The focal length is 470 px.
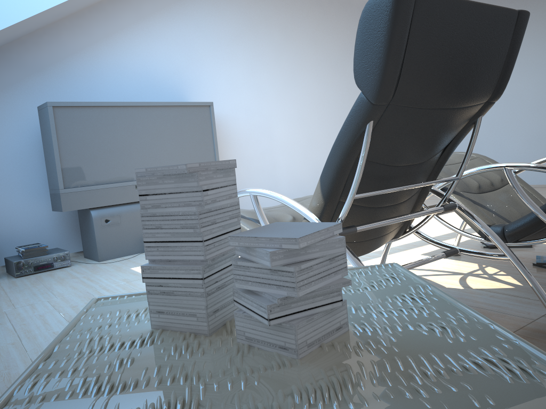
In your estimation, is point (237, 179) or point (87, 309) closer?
point (87, 309)

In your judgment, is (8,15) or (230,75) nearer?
(8,15)

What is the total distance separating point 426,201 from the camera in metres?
6.42

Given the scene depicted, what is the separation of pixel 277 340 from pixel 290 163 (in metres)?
5.60

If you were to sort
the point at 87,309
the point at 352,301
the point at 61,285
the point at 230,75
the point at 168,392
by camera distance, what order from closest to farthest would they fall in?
the point at 168,392, the point at 352,301, the point at 87,309, the point at 61,285, the point at 230,75

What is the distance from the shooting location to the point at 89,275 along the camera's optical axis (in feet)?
12.4

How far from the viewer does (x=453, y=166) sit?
2770 mm

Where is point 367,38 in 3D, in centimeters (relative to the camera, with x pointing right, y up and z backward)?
(29, 51, -144)

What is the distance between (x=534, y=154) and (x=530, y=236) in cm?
522

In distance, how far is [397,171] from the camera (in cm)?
180

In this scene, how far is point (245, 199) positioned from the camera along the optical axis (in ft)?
19.2

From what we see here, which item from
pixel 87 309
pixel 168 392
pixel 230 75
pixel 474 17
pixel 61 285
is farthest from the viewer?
pixel 230 75

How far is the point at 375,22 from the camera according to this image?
1.40 metres

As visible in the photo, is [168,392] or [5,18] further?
[5,18]

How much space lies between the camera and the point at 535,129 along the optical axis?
6656 millimetres

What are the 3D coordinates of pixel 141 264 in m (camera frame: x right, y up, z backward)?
(-1.12, -0.51, -4.00)

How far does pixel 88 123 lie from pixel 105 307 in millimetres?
3616

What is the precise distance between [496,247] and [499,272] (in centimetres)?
68

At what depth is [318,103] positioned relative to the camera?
6492mm

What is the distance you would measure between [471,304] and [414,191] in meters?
0.70

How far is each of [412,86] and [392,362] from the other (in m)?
1.09

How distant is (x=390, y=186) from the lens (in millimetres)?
1842

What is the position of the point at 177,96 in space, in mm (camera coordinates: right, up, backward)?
(-1071, 1215, -5293)
